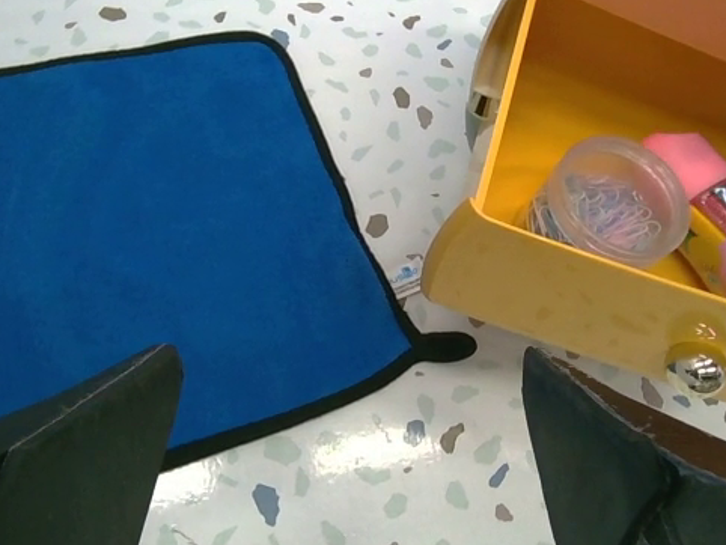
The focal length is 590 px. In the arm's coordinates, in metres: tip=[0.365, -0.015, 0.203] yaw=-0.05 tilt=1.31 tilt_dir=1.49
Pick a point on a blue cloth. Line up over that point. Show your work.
Blue cloth: pixel (109, 205)
Going straight down, the gripper lands at: (313, 465)
Error right in the picture ≈ -0.134 m
Error up in the picture ≈ 0.149 m
Picture right, in the arm's axes = (cos(yaw), sin(yaw)) = (cos(-0.05), sin(-0.05)) = (0.999, -0.050)
Picture up, in the arm's axes = (-sin(yaw), cos(yaw)) = (0.050, 0.999)
Move = error right * picture right + error up * picture up = -0.134 * (0.999, -0.050) + 0.149 * (0.050, 0.999) = (-0.126, 0.156) m
New position = tip + move = (0.365, -0.015) + (-0.126, 0.156) = (0.239, 0.141) m
Length of the move = sqrt((-0.126)^2 + 0.156^2) = 0.201 m
Lined up before the move (within 0.02 m)? 0.201 >= 0.02, so no
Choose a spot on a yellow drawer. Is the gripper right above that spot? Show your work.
Yellow drawer: pixel (588, 73)
Going straight down, the gripper lands at: (313, 465)
Error right in the picture ≈ 0.136 m
Error up in the picture ≈ 0.192 m
Picture right, in the arm's axes = (cos(yaw), sin(yaw)) = (cos(-0.05), sin(-0.05)) = (0.999, -0.050)
Picture up, in the arm's axes = (-sin(yaw), cos(yaw)) = (0.050, 0.999)
Move = error right * picture right + error up * picture up = 0.136 * (0.999, -0.050) + 0.192 * (0.050, 0.999) = (0.145, 0.185) m
New position = tip + move = (0.365, -0.015) + (0.145, 0.185) = (0.510, 0.170) m
Length of the move = sqrt(0.145^2 + 0.185^2) = 0.235 m
Lined up (within 0.02 m)? 0.235 >= 0.02, so no
